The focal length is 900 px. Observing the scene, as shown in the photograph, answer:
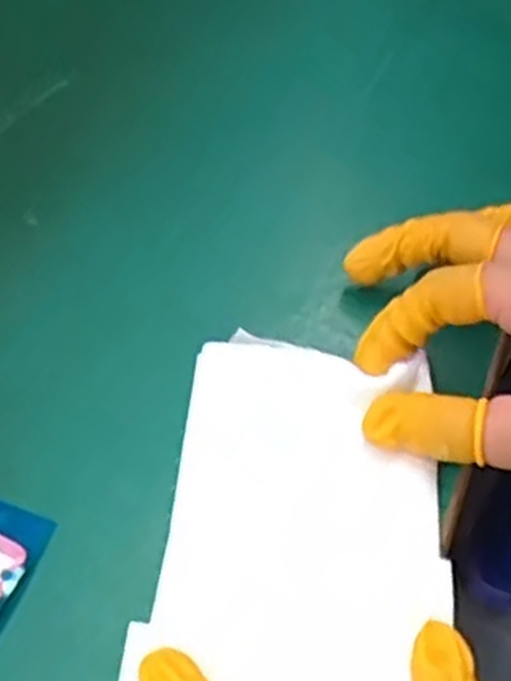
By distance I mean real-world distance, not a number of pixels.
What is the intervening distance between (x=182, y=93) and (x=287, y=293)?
13.4 centimetres

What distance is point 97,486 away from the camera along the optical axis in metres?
0.304

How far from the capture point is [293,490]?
0.979 ft

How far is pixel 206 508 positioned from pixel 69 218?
5.62 inches

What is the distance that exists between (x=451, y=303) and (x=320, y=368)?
5.1 centimetres

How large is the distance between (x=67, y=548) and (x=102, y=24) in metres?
0.272

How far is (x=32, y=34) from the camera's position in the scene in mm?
442

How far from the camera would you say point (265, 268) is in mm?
354

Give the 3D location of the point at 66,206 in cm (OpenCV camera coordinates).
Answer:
(-8.0, -5.7, 37.6)

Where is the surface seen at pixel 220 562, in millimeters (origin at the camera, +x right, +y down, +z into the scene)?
(-11, 67, 285)

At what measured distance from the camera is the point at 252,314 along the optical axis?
1.113 feet

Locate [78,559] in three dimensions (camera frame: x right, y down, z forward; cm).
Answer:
(-5.4, 6.6, 28.7)

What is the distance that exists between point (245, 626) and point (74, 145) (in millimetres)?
228

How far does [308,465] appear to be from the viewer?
303mm

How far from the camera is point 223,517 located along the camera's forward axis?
29.4 cm

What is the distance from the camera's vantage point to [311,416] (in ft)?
1.016

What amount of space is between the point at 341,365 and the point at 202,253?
7.9cm

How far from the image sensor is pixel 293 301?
348 mm
